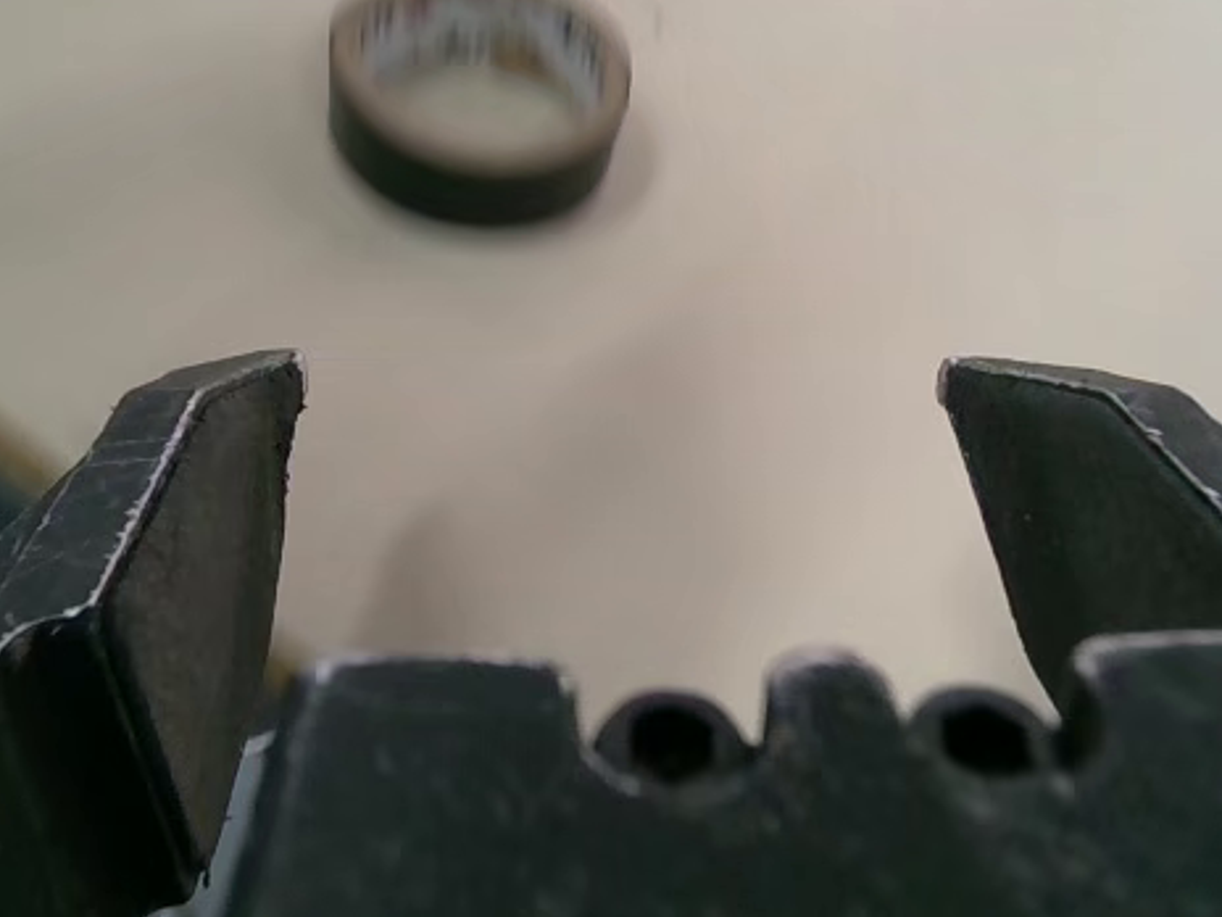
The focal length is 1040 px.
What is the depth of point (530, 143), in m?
0.187
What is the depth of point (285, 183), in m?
0.175
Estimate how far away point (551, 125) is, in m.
0.190
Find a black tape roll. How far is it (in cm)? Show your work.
Location: (459, 11)
Opposite edges: (330, 46), (613, 136)
Size in pixels = √((613 − 330)² + (136 − 46)²) = 297 px
True size ≈ 5.0 cm
Depth = focal length × true size / size in pixels = 1040 × 5.0 / 297 = 17.5 cm
